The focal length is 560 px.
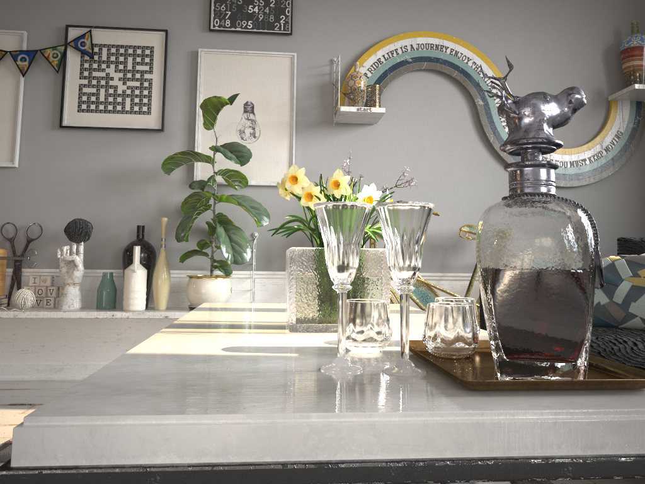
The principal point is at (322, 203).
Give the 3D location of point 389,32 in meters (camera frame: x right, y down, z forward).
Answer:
(0.41, -1.06, 3.43)

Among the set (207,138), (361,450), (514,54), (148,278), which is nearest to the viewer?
(361,450)

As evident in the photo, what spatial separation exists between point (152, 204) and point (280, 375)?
8.70ft

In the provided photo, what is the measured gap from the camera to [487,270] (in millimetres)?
702

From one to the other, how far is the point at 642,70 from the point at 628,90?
19cm

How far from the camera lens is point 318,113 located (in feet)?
11.0

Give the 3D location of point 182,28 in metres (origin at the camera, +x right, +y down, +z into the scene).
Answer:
(-0.83, -1.04, 3.32)

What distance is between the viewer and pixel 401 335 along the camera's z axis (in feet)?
2.46

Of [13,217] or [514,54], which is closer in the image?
[13,217]

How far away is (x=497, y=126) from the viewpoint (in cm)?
340

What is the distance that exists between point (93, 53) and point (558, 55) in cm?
283

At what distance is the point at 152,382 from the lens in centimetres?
67

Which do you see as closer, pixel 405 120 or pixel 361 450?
pixel 361 450

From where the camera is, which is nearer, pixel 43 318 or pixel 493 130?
pixel 43 318

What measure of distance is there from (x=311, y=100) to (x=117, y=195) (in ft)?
4.11

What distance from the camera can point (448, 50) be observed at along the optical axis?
135 inches

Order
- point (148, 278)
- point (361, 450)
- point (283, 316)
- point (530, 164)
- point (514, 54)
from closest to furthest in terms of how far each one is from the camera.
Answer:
point (361, 450) → point (530, 164) → point (283, 316) → point (148, 278) → point (514, 54)

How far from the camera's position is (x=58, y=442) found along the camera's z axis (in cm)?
51

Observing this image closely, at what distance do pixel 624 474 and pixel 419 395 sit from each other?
207 mm

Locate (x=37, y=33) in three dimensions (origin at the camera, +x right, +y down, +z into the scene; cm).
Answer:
(-165, -99, 323)

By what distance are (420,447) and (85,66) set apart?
3.22 meters

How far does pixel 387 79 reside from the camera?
3364 millimetres

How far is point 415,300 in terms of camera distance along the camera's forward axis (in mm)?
3074
